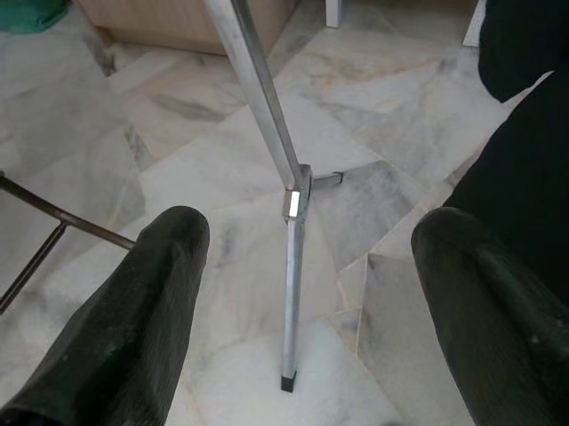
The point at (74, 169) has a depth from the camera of 0.919 meters.
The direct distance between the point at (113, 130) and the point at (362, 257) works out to 0.748 meters.
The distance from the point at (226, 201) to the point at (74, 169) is 0.435 meters.
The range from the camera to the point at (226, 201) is 0.828 meters.
